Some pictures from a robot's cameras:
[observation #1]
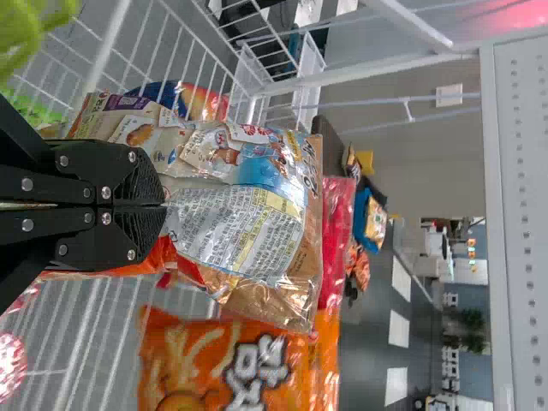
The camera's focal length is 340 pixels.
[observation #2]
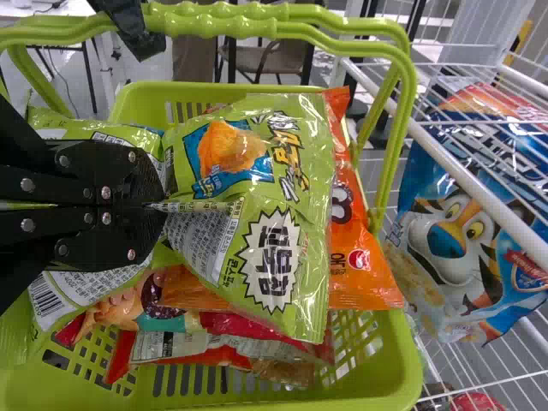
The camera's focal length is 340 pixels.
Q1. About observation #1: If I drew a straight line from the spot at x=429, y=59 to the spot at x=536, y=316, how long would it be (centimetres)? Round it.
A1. 33

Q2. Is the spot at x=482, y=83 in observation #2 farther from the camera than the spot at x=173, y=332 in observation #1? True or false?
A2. true

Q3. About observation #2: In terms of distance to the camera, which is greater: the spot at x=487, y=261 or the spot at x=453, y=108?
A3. spot at x=453, y=108

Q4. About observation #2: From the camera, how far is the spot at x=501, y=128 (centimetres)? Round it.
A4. 40

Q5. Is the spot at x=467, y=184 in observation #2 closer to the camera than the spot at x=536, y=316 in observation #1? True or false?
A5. true

